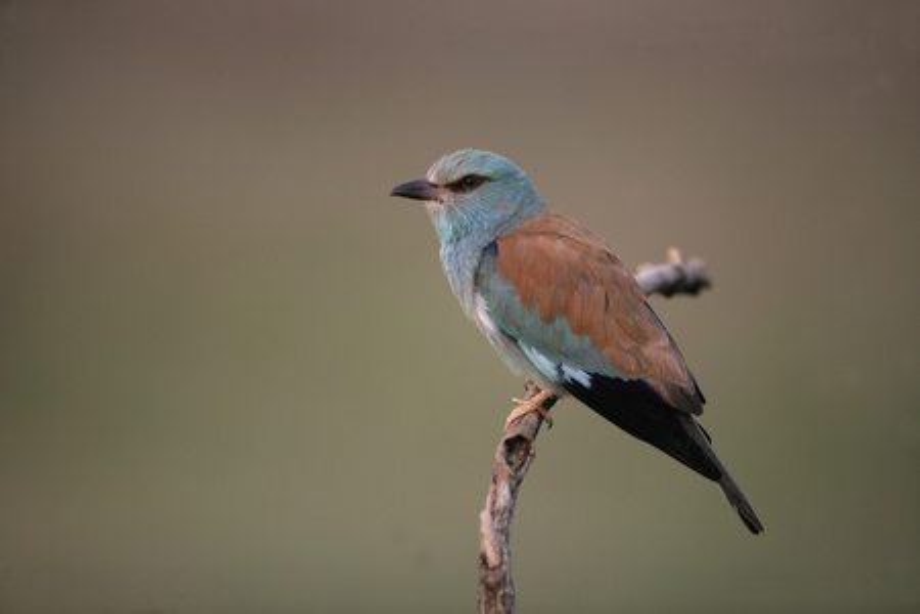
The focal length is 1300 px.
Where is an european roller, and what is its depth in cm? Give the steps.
Pixel: (563, 310)
Edges: (432, 166), (759, 531)
Span in the image = √((759 - 432)² + (531 - 166)²) = 490 px
Physical span ≈ 27.0 cm
Depth = focal length × physical span / span in the image = 1300 × 27.0 / 490 = 71.6 cm
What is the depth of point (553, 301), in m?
0.712
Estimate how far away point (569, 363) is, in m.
0.705
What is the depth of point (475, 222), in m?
0.756
